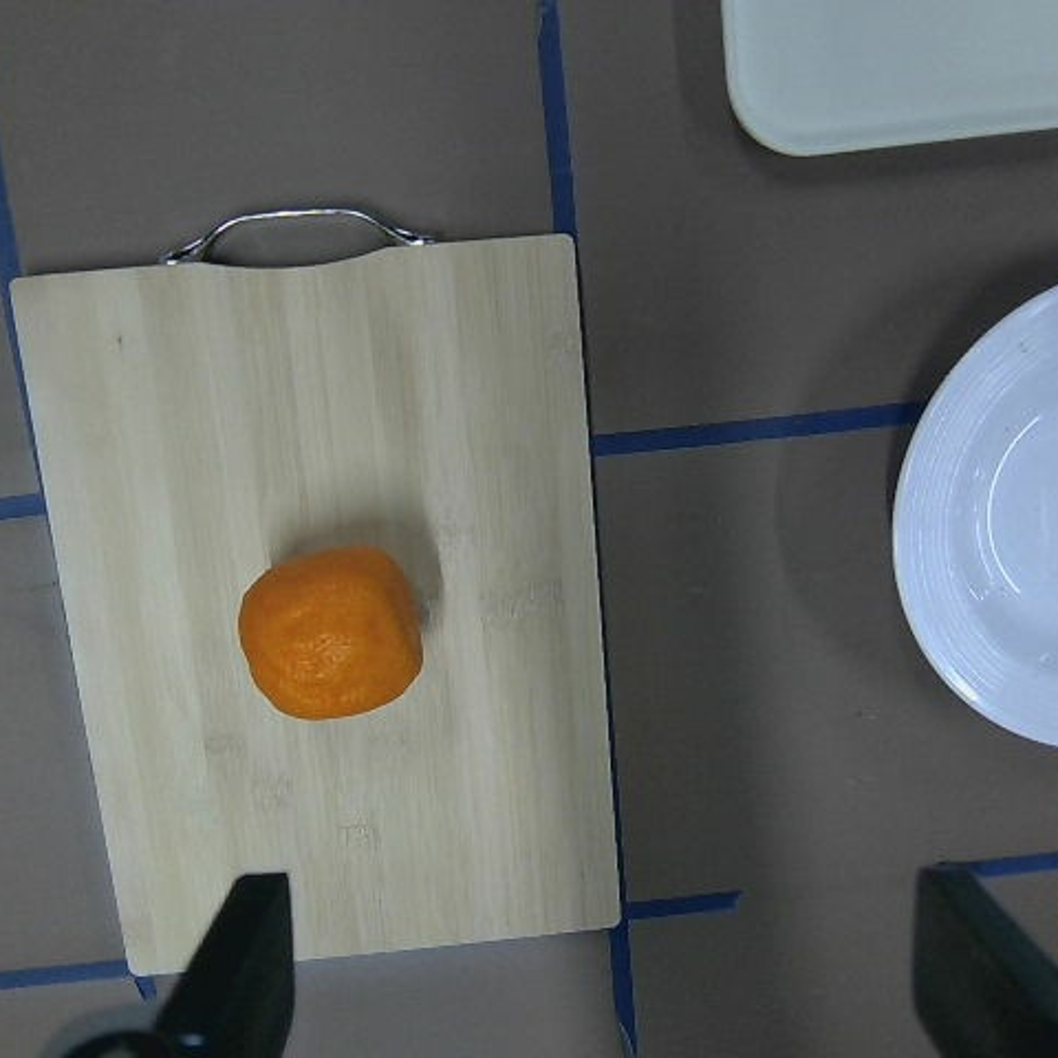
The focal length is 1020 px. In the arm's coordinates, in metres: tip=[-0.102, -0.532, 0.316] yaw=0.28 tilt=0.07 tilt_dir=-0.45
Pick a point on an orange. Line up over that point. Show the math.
Orange: pixel (329, 633)
Going straight down, the gripper lands at: (510, 549)
Offset right in the image ≈ -0.074 m
Offset up in the image ≈ -0.019 m
Image right, in the arm's axes = (cos(yaw), sin(yaw)) = (cos(0.28), sin(0.28)) = (0.961, 0.276)
Image up, in the arm's axes = (-sin(yaw), cos(yaw)) = (-0.276, 0.961)
Move = offset right · image right + offset up · image up = -0.074 · (0.961, 0.276) + (-0.019) · (-0.276, 0.961) = (-0.066, -0.039) m
New position = tip + move = (-0.102, -0.532) + (-0.066, -0.039) = (-0.168, -0.571) m
Length of the move = √((-0.066)² + (-0.039)²) = 0.077 m
Lined up to begin with (within 0.02 m)? 0.077 ≥ 0.02, so no
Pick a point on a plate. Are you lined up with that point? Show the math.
Plate: pixel (1054, 490)
Going straight down, the gripper lands at: (510, 549)
Offset right in the image ≈ 0.256 m
Offset up in the image ≈ 0.022 m
Image right, in the arm's axes = (cos(yaw), sin(yaw)) = (cos(0.28), sin(0.28)) = (0.961, 0.276)
Image up, in the arm's axes = (-sin(yaw), cos(yaw)) = (-0.276, 0.961)
Move = offset right · image right + offset up · image up = 0.256 · (0.961, 0.276) + 0.022 · (-0.276, 0.961) = (0.240, 0.092) m
New position = tip + move = (-0.102, -0.532) + (0.240, 0.092) = (0.138, -0.440) m
Length of the move = √(0.240² + 0.092²) = 0.257 m
Lined up (within 0.02 m)? 0.257 ≥ 0.02, so no
